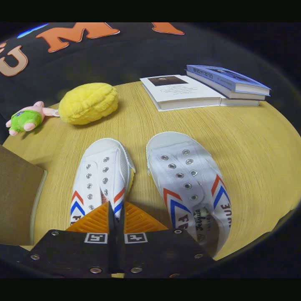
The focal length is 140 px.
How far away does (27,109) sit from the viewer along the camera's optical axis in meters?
0.308

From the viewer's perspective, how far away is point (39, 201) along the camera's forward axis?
180 millimetres

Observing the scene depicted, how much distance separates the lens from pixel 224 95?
0.290 meters

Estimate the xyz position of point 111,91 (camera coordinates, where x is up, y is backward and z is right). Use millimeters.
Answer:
(157, -277, -82)

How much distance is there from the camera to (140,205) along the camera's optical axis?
0.581 ft

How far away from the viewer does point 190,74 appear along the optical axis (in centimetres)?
43.1

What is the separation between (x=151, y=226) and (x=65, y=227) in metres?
0.164

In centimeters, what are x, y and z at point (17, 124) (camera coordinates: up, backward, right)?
(11.4, -28.5, -43.3)

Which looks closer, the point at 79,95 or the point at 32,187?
the point at 32,187

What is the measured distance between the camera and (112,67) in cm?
52.2

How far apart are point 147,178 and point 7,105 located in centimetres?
104.7

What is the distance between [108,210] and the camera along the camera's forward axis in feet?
0.356

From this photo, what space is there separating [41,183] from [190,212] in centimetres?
26.7

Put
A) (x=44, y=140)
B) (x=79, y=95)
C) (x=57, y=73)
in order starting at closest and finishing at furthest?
1. (x=79, y=95)
2. (x=44, y=140)
3. (x=57, y=73)

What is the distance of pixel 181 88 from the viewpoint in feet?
1.108

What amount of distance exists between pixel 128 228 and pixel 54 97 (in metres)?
0.832

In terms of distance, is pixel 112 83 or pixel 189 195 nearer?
pixel 189 195

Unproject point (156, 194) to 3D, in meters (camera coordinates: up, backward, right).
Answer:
(-0.071, -0.187, 0.011)

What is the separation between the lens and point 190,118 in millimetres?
287

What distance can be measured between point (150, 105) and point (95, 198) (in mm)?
288

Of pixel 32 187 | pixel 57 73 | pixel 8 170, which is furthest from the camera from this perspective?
pixel 57 73

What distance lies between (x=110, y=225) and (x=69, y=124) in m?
0.357
